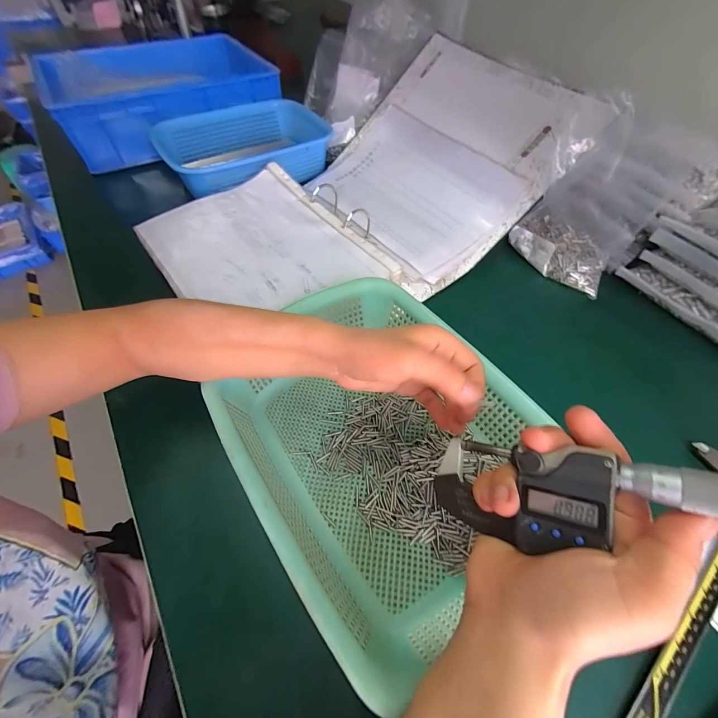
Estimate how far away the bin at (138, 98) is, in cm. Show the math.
Opposite edges: (42, 105), (279, 74)
True size: about 49.4 cm
Size in pixels = sqrt((279 - 42)^2 + (105 - 74)^2) = 239 px
Focal length: about 320 px
Depth = focal length * true size / size in pixels = 320 * 49.4 / 239 = 66.1 cm
